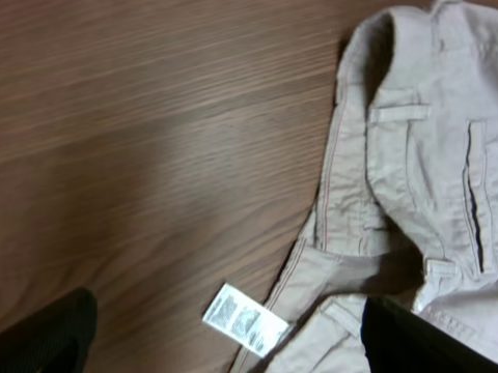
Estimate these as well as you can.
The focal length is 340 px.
> Determine the left-right offset of the white tag @ (236, 315) from the fingertips. Answer in a sentence.
Lining my fingers up with the white tag @ (236, 315) takes a sideways move of 0.004 m to the right.
> Estimate depth: the white tag @ (236, 315). Answer in a sentence.
Seen from the camera, the white tag @ (236, 315) lies at a depth of 0.291 m.
